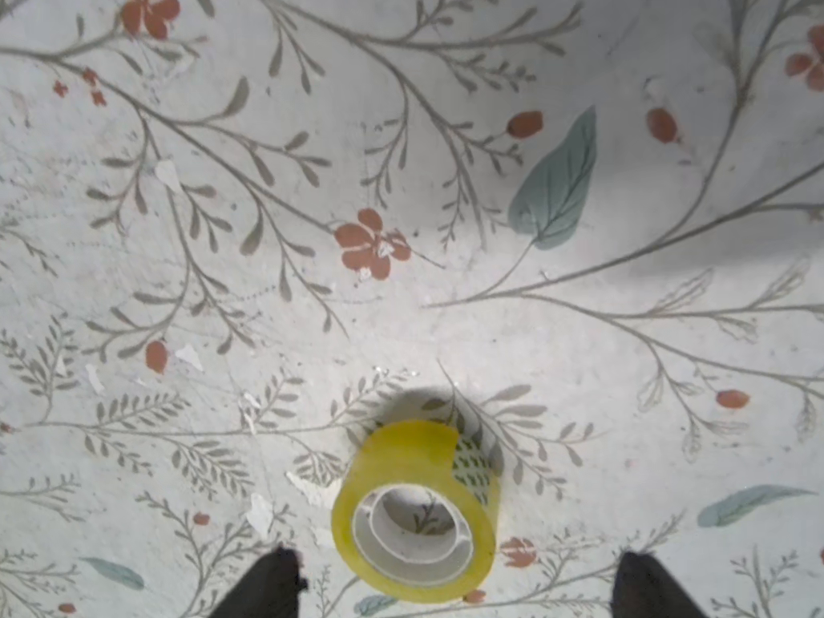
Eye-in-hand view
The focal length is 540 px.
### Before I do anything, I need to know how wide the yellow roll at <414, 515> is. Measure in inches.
About 1.8 in.

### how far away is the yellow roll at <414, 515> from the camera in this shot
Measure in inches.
About 6.9 in.

